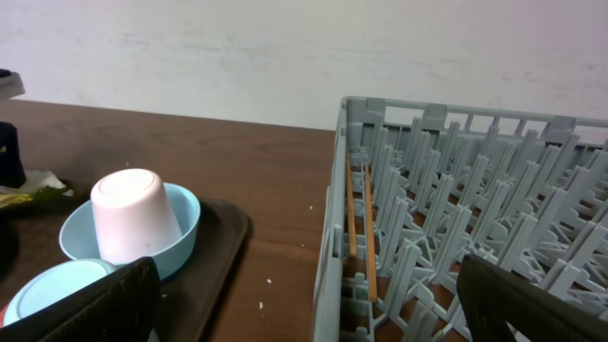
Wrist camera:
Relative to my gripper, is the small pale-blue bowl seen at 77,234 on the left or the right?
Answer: left
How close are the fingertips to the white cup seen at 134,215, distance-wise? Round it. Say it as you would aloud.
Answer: twenty-one centimetres
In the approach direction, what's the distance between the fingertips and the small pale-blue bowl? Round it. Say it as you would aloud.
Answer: fifteen centimetres
